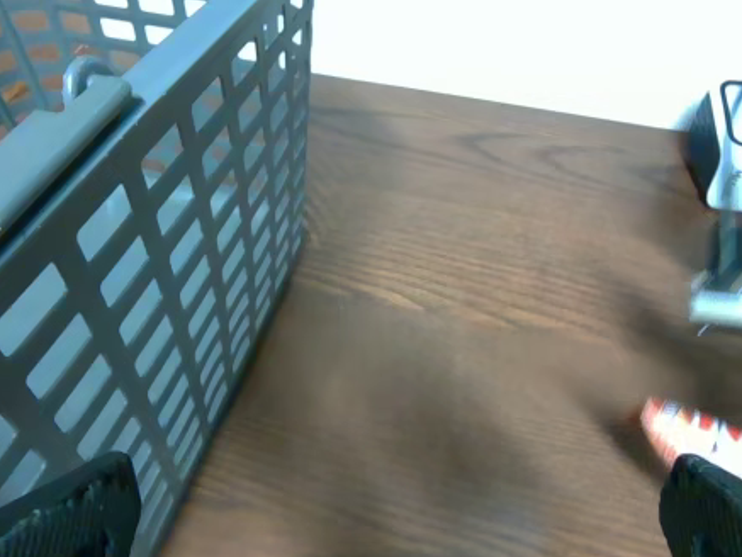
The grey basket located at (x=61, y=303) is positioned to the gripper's left.
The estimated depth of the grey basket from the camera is 155 mm.
